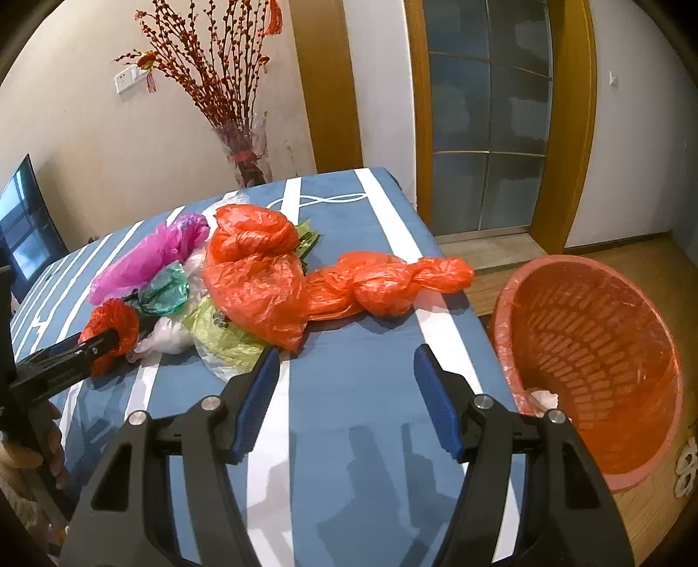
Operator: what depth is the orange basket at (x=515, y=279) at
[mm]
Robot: 240
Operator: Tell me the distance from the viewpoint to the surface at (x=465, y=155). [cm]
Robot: 117.1
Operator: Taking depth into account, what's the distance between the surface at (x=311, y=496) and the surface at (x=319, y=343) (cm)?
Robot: 11.5
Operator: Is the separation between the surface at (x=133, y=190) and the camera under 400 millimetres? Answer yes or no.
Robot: No
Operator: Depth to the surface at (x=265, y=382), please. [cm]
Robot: 9.5
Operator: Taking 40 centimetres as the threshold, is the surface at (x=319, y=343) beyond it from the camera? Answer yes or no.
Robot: No
